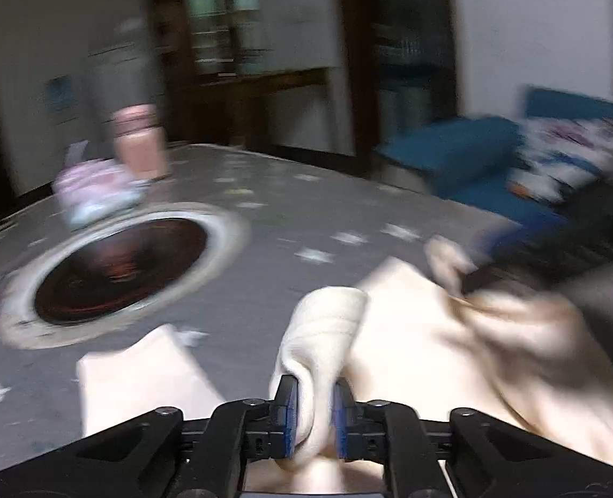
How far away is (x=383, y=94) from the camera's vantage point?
8.363 ft

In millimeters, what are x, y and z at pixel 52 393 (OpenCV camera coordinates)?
(-191, 102, 238)

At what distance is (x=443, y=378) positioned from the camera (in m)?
0.20

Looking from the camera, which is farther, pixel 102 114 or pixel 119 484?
pixel 102 114

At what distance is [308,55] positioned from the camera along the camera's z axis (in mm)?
2506

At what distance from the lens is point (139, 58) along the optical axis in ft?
13.25

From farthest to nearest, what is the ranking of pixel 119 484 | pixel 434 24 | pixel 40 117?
pixel 40 117 > pixel 434 24 > pixel 119 484

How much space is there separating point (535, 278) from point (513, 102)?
1.83 metres

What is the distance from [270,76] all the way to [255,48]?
2.481 ft

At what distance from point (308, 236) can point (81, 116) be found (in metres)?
4.56

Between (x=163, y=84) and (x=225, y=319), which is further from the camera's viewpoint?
(x=163, y=84)

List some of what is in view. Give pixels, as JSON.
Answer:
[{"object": "garment", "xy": [326, 330]}]

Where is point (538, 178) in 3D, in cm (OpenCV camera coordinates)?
(79.8, -26.1, 120.1)

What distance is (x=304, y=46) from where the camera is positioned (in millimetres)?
2502

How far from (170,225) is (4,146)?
4.43 metres

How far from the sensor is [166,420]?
84mm

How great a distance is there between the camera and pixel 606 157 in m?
1.09

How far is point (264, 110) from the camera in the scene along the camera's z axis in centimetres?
309.1
